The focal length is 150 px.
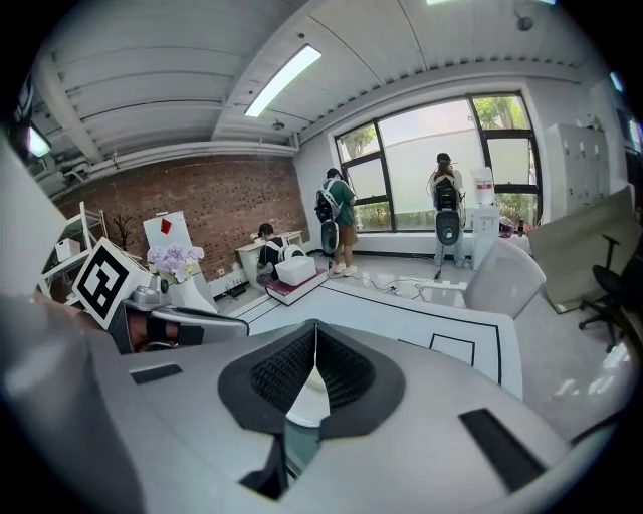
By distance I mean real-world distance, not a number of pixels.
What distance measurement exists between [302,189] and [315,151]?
0.99 meters

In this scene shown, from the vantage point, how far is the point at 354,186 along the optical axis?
10.094ft

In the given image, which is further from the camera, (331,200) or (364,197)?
(364,197)

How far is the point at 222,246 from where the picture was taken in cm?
254.0

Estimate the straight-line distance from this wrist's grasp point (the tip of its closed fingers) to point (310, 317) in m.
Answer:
0.36

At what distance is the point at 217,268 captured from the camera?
248.3cm

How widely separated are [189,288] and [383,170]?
3.15m

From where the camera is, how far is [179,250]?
12.40 inches

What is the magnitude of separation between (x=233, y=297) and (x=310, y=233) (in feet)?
7.99

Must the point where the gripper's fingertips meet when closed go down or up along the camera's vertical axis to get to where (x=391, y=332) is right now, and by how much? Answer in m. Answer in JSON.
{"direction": "down", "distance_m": 0.137}

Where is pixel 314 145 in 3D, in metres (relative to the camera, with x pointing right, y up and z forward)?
(-0.120, 2.449, 2.998)

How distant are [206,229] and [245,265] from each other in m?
0.97

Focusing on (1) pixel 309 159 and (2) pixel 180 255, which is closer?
(2) pixel 180 255

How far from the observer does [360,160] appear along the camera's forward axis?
2747mm

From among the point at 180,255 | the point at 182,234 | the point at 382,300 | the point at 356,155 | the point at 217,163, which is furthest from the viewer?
the point at 356,155

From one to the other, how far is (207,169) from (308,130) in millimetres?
2266

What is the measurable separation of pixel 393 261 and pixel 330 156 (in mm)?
2486

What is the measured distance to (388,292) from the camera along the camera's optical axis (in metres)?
1.76

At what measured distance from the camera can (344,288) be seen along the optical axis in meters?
0.56

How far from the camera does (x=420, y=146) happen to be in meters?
1.96

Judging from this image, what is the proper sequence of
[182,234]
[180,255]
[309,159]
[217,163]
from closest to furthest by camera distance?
[180,255] → [182,234] → [217,163] → [309,159]

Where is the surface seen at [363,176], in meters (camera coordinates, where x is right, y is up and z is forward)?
(0.885, 1.589, 2.861)

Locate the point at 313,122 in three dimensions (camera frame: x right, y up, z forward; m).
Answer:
(-0.135, 2.805, 2.663)

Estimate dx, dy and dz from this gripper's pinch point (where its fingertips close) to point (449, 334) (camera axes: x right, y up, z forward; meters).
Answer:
(0.295, -0.130, 0.145)

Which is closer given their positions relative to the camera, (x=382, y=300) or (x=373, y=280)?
(x=382, y=300)

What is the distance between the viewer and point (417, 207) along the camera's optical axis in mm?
2369

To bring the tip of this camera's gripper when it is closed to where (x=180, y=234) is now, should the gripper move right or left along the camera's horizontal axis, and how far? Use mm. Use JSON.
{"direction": "left", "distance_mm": 1835}
